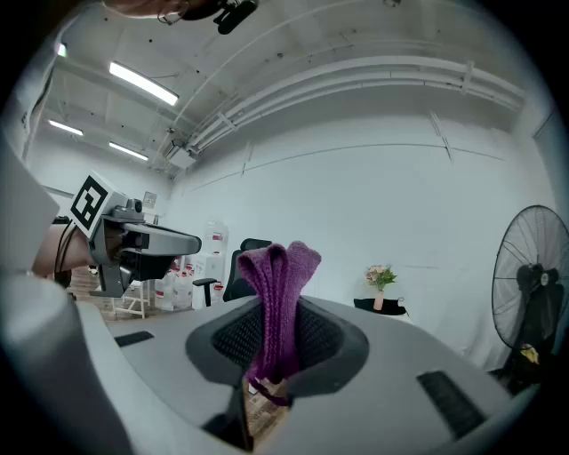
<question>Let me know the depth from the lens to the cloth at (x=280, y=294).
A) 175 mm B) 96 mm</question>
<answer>B)</answer>
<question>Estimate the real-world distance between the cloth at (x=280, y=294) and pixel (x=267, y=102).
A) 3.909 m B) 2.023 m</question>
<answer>B)</answer>
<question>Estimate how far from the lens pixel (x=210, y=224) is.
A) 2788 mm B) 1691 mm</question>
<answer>B)</answer>
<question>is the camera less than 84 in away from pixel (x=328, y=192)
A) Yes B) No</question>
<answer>A)</answer>
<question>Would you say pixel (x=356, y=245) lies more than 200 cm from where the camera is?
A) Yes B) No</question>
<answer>B)</answer>
